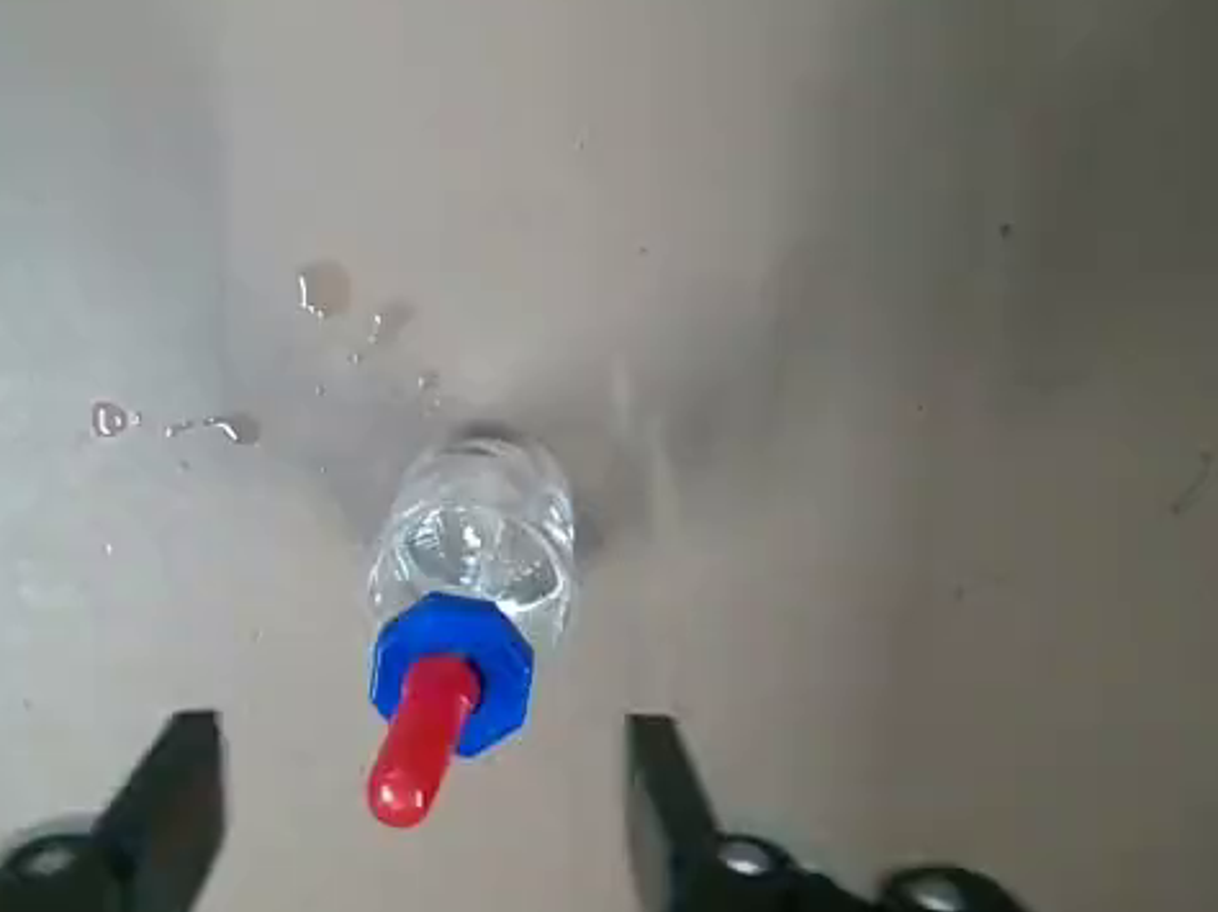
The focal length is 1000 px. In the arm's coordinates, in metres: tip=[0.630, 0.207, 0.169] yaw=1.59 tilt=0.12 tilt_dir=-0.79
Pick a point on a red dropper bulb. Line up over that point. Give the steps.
Red dropper bulb: pixel (443, 689)
Where the gripper would land: (471, 593)
Error right in the image ~ -0.004 m
Error up in the image ~ -0.012 m
Image right, in the arm's axes = (cos(yaw), sin(yaw)) = (cos(1.59), sin(1.59)) = (-0.019, 1.000)
Image up, in the arm's axes = (-sin(yaw), cos(yaw)) = (-1.000, -0.019)
Move = error right * image right + error up * image up = -0.004 * (-0.019, 1.000) + (-0.012) * (-1.000, -0.019) = (0.012, -0.004) m
Target = tip + move = (0.630, 0.207) + (0.012, -0.004) = (0.642, 0.203) m
Length of the move = sqrt(0.012**2 + (-0.004)**2) = 0.013 m
Lined up before moving (within 0.02 m)? 0.013 < 0.02, so yes
